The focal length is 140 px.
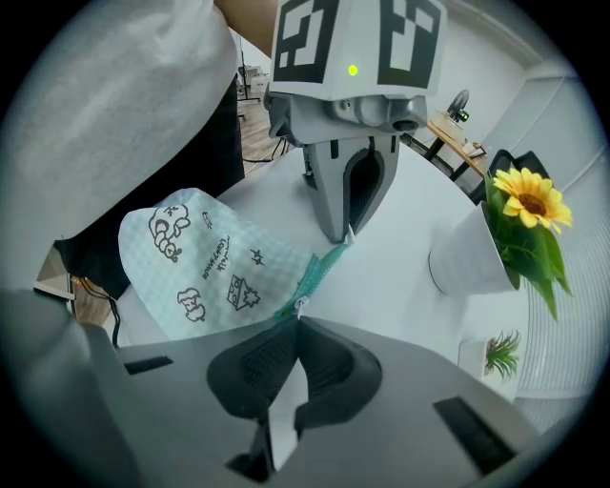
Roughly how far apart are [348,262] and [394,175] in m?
0.102

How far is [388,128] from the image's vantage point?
0.078 metres

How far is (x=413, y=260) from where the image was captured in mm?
163

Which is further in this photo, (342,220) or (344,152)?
(342,220)

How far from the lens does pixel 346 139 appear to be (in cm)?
8.2

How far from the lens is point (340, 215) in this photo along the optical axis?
0.124 metres

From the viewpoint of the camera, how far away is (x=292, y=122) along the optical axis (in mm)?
62

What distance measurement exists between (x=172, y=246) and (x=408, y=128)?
18.1 cm

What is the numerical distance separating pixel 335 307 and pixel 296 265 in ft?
0.188

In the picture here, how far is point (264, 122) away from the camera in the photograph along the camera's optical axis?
1.713m

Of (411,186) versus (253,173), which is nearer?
(253,173)

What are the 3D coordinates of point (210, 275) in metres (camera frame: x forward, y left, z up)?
(0.094, 0.071, -0.022)

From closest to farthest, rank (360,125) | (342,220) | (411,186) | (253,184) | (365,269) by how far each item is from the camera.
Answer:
(360,125) < (342,220) < (365,269) < (253,184) < (411,186)

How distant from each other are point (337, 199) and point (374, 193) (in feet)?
0.141

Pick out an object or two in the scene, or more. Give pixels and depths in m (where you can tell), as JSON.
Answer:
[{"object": "pouch", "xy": [206, 262], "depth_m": 0.093}, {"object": "teal zip band", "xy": [318, 271]}]

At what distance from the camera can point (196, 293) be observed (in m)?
0.081

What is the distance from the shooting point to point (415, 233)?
0.598 feet

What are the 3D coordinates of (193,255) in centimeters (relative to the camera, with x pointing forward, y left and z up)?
(8.3, 7.6, -0.7)
